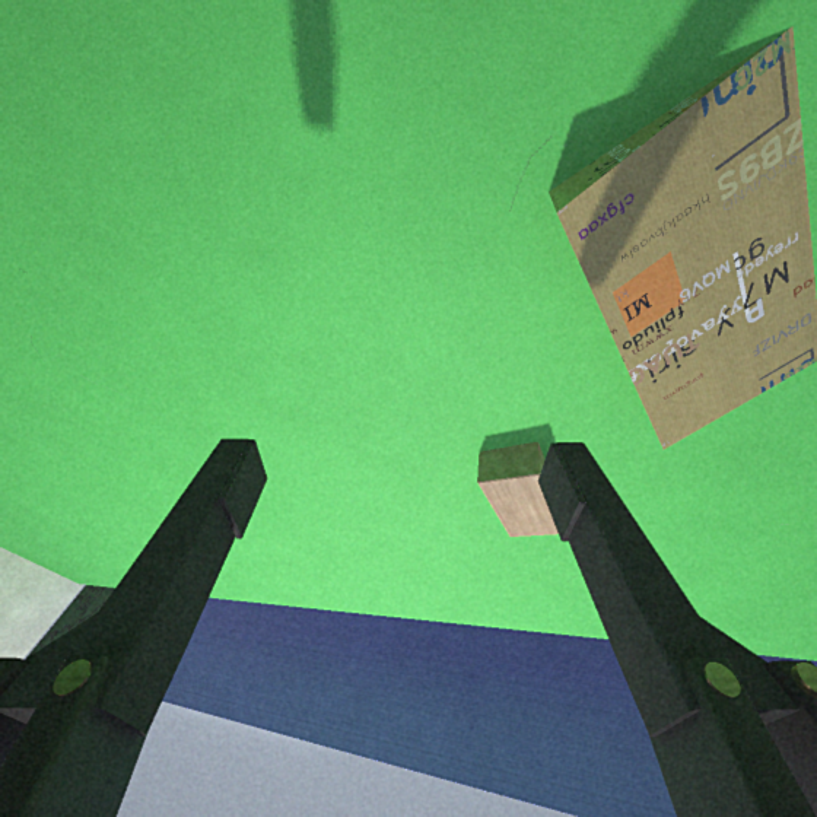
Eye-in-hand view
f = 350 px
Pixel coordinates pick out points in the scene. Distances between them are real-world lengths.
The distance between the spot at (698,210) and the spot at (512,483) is 5.9 inches.
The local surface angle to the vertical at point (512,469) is 0 degrees.
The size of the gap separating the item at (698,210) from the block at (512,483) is 2.4 inches.
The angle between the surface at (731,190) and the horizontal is 23 degrees.
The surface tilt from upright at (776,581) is 90 degrees.
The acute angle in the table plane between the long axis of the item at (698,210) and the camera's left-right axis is 52 degrees.
